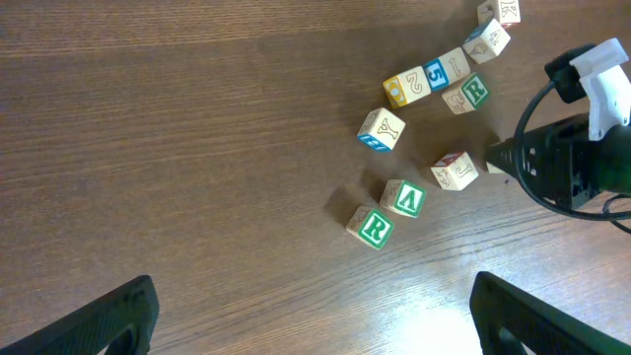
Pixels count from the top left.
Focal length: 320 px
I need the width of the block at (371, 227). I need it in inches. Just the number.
1.6

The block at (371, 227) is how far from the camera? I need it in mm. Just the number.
305

